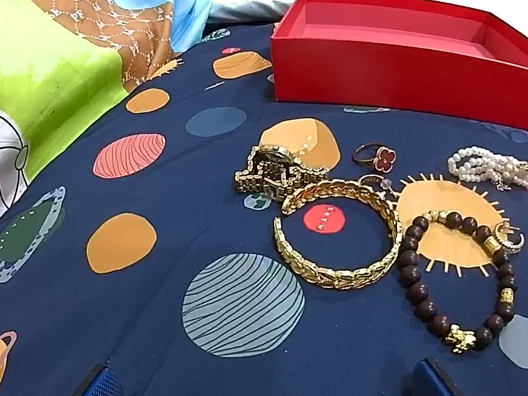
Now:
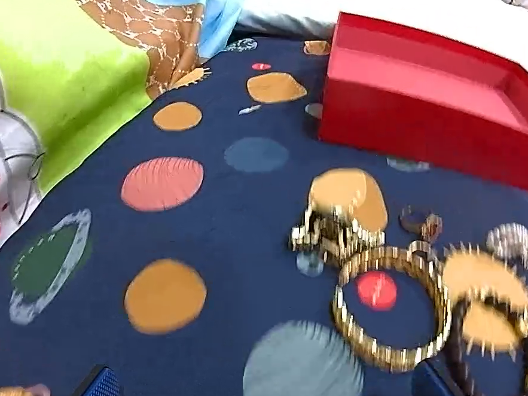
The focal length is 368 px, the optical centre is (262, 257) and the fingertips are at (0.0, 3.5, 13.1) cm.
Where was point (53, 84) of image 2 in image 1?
[28, 84]
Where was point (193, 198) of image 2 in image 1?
[153, 163]
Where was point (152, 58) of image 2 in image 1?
[124, 56]
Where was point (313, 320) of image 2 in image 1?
[257, 251]
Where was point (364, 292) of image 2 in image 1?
[310, 220]
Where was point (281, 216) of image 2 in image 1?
[232, 166]
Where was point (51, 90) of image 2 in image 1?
[26, 89]
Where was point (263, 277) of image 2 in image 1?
[210, 218]
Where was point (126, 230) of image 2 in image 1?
[93, 197]
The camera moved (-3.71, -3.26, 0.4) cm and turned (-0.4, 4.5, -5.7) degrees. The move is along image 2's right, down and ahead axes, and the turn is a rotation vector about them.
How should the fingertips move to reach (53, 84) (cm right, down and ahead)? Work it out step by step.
In image 1: (28, 84)
Lens distortion: too large to triangulate
Depth by eye: about 18.3 cm
Right of the camera: about -12.9 cm
Down from the camera: about -10.8 cm
Offset = (right, down, depth) - fingertips = (-12.9, -10.8, 18.3) - (0.0, 3.5, 13.1) = (-12.9, -14.3, 5.2) cm
Between the fingers? no
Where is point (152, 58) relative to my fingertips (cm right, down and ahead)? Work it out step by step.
In image 1: (124, 56)
Lens distortion: too large to triangulate
Depth by eye: about 27.4 cm
Right of the camera: about -9.5 cm
Down from the camera: about -17.2 cm
Offset = (right, down, depth) - fingertips = (-9.5, -17.2, 27.4) - (0.0, 3.5, 13.1) = (-9.5, -20.7, 14.3) cm
Between the fingers? no
